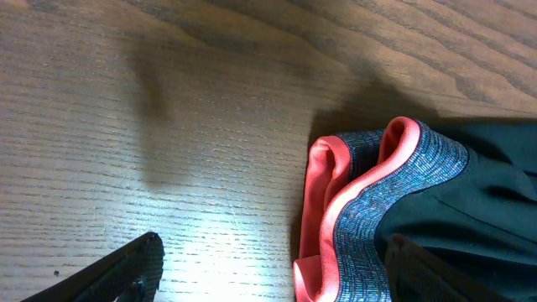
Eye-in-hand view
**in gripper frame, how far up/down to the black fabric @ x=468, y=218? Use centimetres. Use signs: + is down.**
5.5

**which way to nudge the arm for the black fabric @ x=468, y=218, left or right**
right

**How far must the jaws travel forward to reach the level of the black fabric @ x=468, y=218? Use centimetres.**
8.1

